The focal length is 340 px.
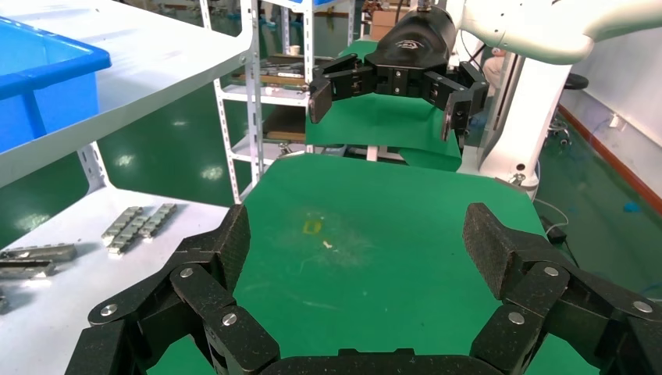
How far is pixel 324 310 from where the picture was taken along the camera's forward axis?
0.490m

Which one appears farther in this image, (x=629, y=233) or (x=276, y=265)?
(x=629, y=233)

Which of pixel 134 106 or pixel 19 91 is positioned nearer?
pixel 19 91

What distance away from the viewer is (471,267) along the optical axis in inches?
22.66

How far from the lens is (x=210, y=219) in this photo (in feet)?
2.629

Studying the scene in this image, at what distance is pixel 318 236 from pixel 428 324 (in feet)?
0.776

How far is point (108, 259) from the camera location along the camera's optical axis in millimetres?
682

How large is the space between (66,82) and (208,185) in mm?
1950

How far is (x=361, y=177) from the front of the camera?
780 millimetres

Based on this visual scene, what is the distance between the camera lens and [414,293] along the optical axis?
525 millimetres

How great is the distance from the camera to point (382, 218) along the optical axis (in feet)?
2.190

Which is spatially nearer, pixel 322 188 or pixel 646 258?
pixel 322 188

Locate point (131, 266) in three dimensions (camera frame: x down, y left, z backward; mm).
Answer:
(148, 399, -672)

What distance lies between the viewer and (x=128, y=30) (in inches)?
21.28

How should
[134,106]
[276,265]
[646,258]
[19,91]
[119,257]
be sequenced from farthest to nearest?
[646,258], [119,257], [276,265], [134,106], [19,91]

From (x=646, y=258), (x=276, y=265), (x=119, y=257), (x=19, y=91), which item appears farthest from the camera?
(x=646, y=258)

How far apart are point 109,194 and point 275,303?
638 mm

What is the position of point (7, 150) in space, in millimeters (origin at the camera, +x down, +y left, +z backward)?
(-32, 248, -258)

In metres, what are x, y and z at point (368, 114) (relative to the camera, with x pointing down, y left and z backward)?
(-0.306, -0.147, -1.348)

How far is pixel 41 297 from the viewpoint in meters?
0.600

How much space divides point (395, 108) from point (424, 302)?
0.954m

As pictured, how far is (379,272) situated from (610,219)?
2.354 m

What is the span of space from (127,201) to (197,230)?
230 mm
